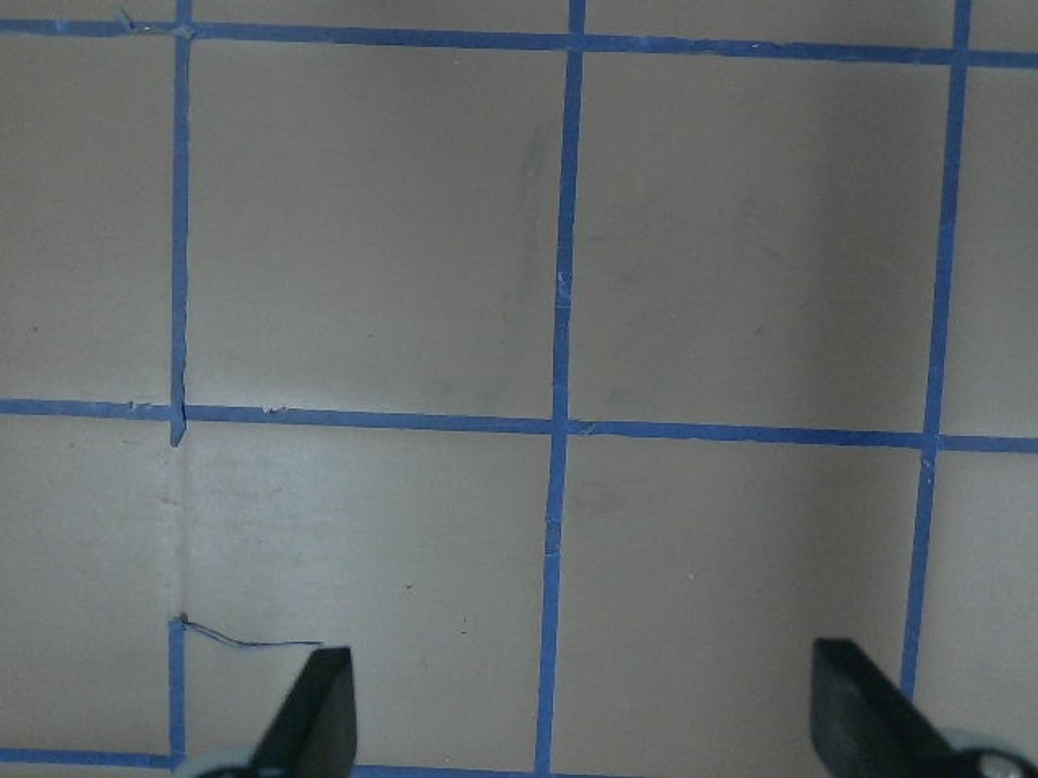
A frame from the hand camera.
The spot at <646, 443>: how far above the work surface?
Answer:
0.0 inches.
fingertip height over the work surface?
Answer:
12.9 inches.
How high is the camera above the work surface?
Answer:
18.9 inches.
